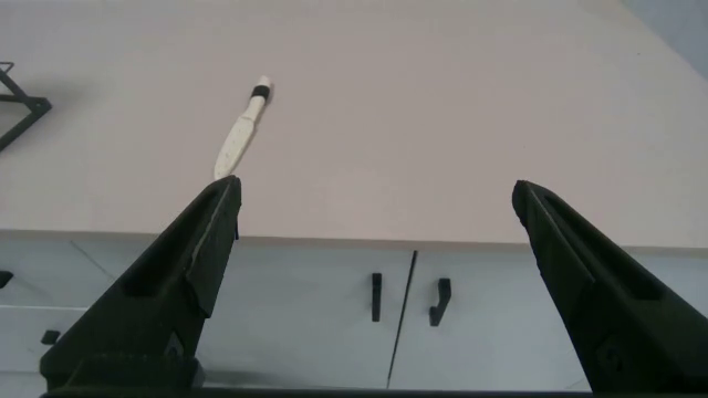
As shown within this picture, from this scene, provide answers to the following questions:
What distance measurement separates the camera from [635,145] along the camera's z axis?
43.9 cm

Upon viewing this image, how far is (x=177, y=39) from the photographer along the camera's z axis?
0.64 metres

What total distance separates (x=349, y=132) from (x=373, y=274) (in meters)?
0.18

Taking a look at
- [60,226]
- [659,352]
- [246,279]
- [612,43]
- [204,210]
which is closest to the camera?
[659,352]

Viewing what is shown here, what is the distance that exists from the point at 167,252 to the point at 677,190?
1.658ft

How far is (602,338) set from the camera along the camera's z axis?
0.273 ft

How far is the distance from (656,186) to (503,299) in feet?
0.69

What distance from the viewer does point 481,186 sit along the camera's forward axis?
1.337 ft

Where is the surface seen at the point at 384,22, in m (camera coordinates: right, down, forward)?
(0.060, -0.340, 0.691)

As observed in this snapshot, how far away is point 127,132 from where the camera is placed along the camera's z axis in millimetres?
465

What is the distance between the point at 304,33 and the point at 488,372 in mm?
718

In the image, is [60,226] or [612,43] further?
[612,43]

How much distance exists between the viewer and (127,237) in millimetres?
367

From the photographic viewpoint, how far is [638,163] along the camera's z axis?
0.42 m

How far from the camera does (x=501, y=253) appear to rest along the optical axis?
37.8 centimetres

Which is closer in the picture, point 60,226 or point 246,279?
point 60,226

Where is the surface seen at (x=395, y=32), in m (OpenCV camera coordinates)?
(0.078, -0.308, 0.663)

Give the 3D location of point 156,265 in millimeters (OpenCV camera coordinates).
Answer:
(-47, 16, 85)

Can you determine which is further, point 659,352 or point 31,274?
point 31,274

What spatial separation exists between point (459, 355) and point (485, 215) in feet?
1.16

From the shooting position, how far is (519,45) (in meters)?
0.62

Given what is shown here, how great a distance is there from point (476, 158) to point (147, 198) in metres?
0.38

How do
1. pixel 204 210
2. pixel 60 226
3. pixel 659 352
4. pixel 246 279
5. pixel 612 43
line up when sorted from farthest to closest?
pixel 612 43, pixel 246 279, pixel 60 226, pixel 204 210, pixel 659 352
